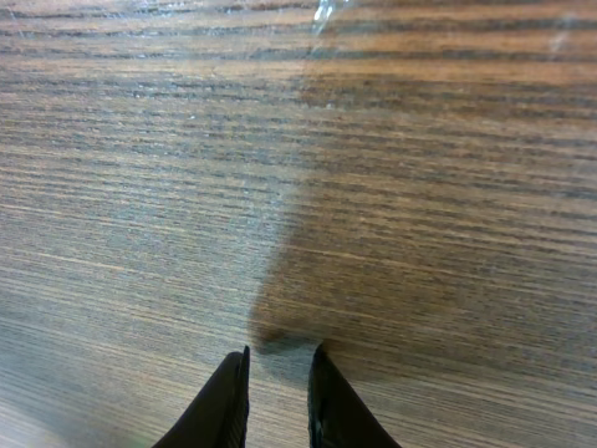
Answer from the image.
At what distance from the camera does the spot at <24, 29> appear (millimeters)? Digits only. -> 65
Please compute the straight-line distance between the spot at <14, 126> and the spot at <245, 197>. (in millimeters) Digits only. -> 50
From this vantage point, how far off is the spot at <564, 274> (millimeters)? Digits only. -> 65
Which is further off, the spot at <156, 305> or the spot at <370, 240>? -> spot at <156, 305>
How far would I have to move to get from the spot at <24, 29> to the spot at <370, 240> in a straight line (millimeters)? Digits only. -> 68
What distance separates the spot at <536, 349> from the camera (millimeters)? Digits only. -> 75
